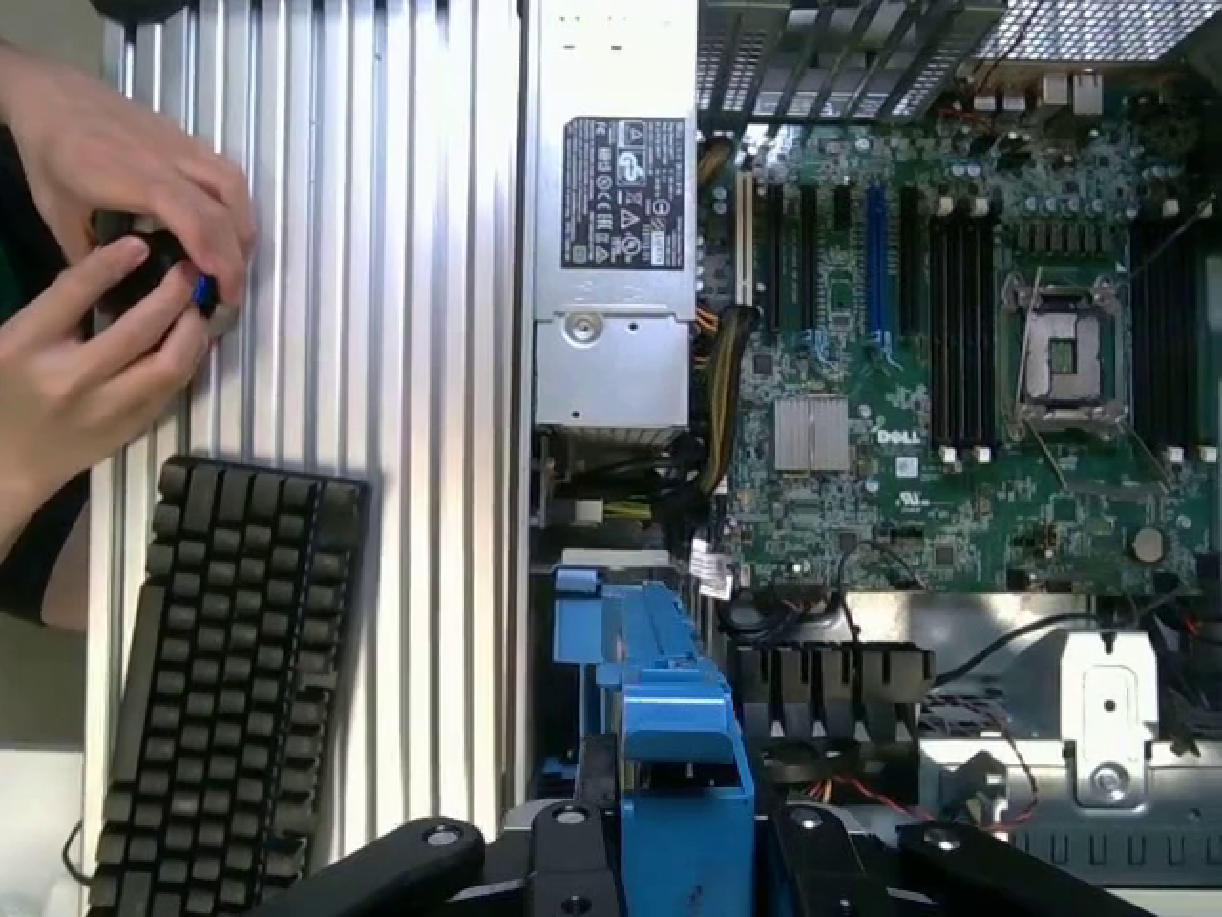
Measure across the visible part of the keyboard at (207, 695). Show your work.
Physical span ≈ 11.8 cm
Opposite edges: (126, 682), (327, 716)
Span in pixels = √((327 - 126)² + (716 - 682)²) = 204 px
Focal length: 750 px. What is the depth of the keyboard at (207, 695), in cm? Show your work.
Depth = focal length × physical span / span in pixels = 750 × 11.8 / 204 = 43.4 cm
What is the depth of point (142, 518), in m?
0.46
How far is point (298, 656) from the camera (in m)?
0.43
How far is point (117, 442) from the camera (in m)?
0.43
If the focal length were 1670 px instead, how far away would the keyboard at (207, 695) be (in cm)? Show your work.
Depth = focal length × physical span / span in pixels = 1670 × 11.8 / 204 = 96.6 cm
